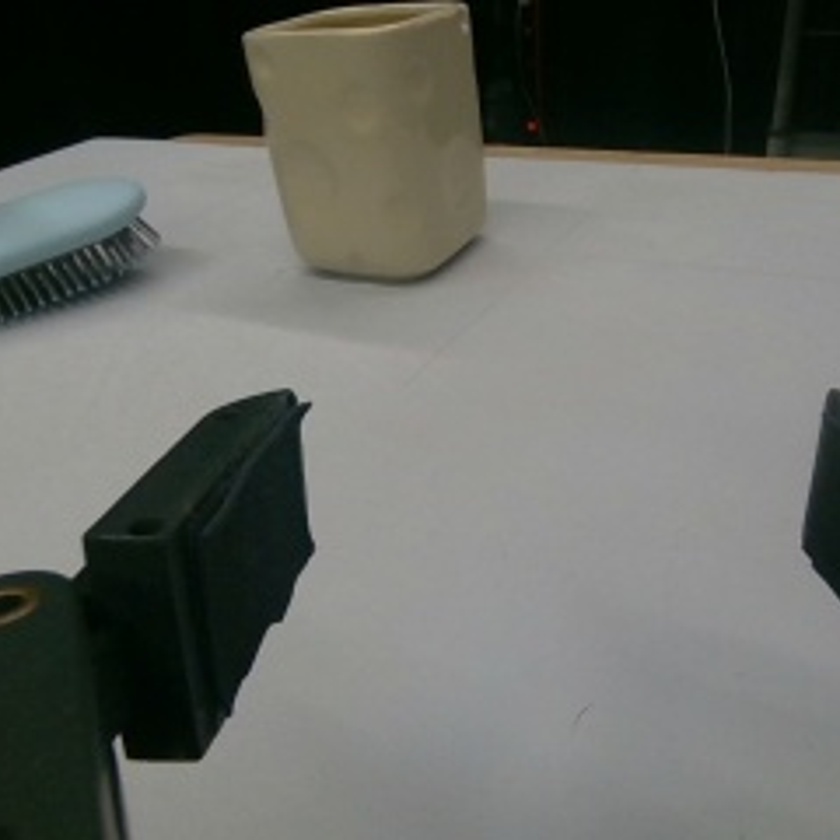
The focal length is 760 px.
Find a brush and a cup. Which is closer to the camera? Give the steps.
Brush: pixel (40, 250), depth ≈ 34.5 cm
Cup: pixel (358, 68), depth ≈ 29.6 cm
Compare the depths: 29.6 < 34.5
Answer: cup
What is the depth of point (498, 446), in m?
0.240
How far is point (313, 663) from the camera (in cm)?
17.6
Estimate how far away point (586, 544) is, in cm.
20.1
